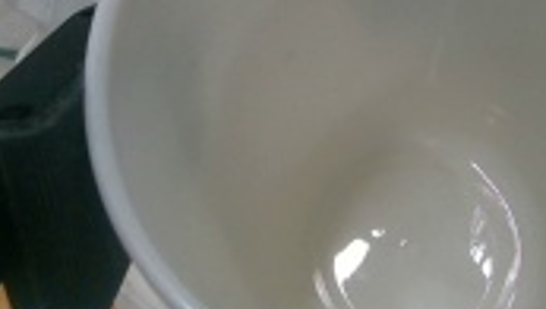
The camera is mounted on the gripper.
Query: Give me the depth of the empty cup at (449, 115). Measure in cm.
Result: 12.8
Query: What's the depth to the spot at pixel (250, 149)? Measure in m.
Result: 0.112
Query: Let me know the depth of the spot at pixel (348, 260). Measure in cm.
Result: 13.2
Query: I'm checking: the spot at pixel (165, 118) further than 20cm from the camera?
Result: No
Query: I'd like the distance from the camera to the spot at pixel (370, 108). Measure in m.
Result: 0.129
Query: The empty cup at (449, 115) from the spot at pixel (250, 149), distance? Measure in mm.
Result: 41
